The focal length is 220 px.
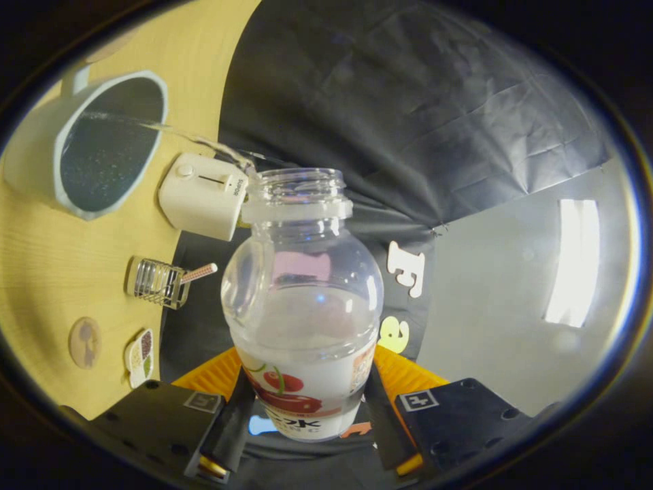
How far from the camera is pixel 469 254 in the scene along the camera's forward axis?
139.7 centimetres

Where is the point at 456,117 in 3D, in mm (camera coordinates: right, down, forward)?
(497, -556, 598)

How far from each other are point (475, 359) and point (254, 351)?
1.904 m

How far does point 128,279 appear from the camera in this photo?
0.793ft

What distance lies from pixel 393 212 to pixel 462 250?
66.5 centimetres

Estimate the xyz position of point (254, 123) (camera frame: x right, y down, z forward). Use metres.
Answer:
(-0.265, -0.533, 0.697)

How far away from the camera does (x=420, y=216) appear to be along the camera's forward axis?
1.349 meters

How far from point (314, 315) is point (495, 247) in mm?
1723

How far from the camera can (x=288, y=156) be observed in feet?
2.903

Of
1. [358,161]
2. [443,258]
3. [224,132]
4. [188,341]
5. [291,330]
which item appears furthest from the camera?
[443,258]

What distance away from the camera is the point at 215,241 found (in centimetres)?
71.9

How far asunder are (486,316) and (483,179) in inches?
43.67

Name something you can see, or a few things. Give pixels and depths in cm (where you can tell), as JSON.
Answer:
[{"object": "wooden table", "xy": [37, 258]}, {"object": "cup", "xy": [98, 146]}, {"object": "white box-shaped gadget", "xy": [203, 196], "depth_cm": 32.6}, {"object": "small patterned card", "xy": [139, 357]}, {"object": "round coaster", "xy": [85, 341]}, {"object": "small wire holder", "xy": [158, 280]}]

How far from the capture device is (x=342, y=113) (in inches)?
25.94

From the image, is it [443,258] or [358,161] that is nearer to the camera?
[358,161]

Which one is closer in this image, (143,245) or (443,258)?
(143,245)

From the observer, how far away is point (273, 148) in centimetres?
83.4

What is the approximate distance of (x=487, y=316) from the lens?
1251 millimetres
